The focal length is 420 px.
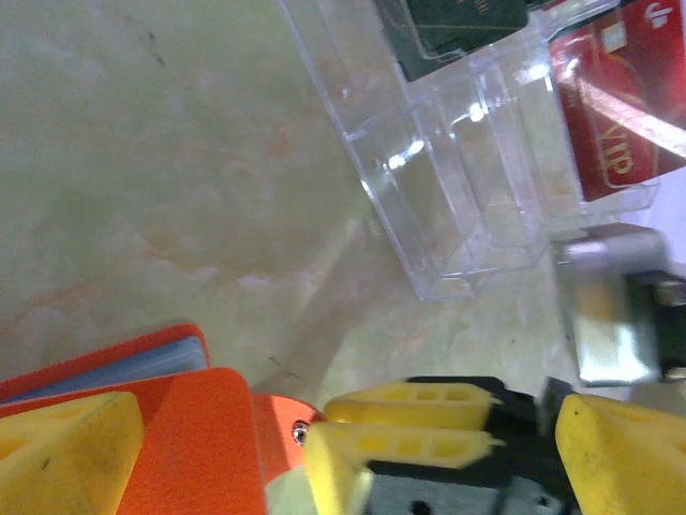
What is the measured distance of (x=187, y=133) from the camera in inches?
5.58

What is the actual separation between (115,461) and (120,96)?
0.335 ft

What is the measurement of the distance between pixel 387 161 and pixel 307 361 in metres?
0.11

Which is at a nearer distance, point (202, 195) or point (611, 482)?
point (611, 482)

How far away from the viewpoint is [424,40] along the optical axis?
0.17m

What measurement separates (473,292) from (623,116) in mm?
128

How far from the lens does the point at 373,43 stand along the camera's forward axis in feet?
0.69

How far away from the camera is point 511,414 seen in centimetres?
14.1

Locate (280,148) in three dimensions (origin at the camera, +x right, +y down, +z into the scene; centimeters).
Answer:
(-2.5, -4.4, 16.9)

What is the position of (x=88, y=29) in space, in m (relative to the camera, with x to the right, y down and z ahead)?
(-0.074, -0.066, 0.121)

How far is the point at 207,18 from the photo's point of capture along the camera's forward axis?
0.485 ft

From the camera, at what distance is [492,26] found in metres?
0.17

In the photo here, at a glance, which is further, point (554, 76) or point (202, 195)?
point (554, 76)

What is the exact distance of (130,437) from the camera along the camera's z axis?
3.53 inches

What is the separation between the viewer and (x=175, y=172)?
13.8 centimetres

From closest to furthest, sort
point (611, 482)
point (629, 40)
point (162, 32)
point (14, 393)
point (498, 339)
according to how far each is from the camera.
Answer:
point (611, 482) → point (14, 393) → point (162, 32) → point (629, 40) → point (498, 339)
